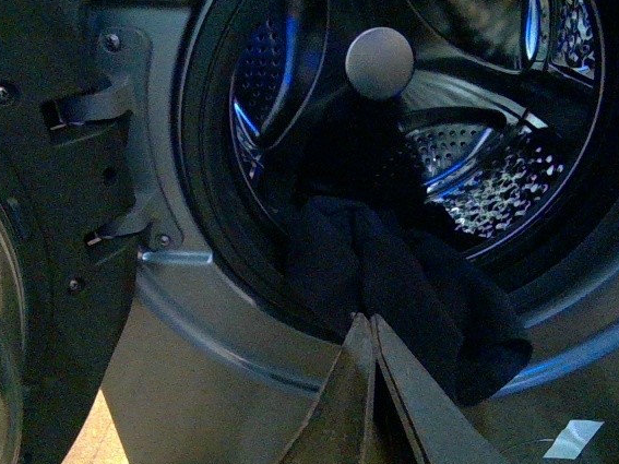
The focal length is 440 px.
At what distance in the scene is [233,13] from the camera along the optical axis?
0.273 m

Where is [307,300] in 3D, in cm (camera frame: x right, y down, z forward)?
(-0.2, 5.7, 36.0)

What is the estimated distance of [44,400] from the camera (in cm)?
28.3

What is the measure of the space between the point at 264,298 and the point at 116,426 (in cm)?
25.3

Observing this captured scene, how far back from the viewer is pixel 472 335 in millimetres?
366

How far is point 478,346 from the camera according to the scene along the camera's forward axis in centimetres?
36.3

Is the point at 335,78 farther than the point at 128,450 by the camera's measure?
Yes

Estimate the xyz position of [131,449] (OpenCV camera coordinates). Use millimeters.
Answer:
(-211, 258, 510)

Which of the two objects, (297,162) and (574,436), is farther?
(297,162)

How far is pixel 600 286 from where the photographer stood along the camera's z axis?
37.4 centimetres

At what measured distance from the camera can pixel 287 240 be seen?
0.425 m

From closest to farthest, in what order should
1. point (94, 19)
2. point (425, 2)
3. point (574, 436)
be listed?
point (94, 19) → point (574, 436) → point (425, 2)

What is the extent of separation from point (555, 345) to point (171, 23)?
1.392ft

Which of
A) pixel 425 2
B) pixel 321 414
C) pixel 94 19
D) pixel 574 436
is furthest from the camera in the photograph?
pixel 425 2

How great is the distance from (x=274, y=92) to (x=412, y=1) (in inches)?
9.82

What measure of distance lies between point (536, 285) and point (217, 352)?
30.3 centimetres

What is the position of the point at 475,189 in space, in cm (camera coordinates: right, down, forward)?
(28.5, -7.3, 74.3)

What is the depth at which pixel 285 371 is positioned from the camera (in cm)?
42.4

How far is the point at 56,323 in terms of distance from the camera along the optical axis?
27.5cm

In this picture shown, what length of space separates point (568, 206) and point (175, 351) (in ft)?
1.288

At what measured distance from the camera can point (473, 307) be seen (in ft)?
1.222

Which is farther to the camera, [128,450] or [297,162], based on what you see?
[297,162]

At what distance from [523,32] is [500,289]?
489 mm
